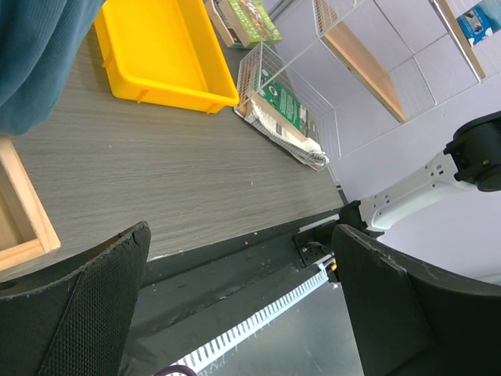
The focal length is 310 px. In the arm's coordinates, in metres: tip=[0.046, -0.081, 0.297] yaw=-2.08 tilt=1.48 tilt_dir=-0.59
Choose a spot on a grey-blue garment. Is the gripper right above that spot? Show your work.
Grey-blue garment: pixel (42, 31)
Going straight down, the gripper lands at: (70, 314)
Error right in the image ~ -0.115 m
Error up in the image ~ 0.132 m
Image right, in the arm's axes = (cos(yaw), sin(yaw)) = (cos(-2.08), sin(-2.08)) = (-0.487, -0.873)
Image up, in the arm's axes = (-sin(yaw), cos(yaw)) = (0.873, -0.487)
Move = error right * image right + error up * image up = -0.115 * (-0.487, -0.873) + 0.132 * (0.873, -0.487) = (0.171, 0.036) m
Goal = tip + move = (0.046, -0.081) + (0.171, 0.036) = (0.217, -0.045) m
Distance to move = sqrt(0.171**2 + 0.036**2) = 0.175 m
Lined up (within 0.02 m)? 0.175 >= 0.02, so no
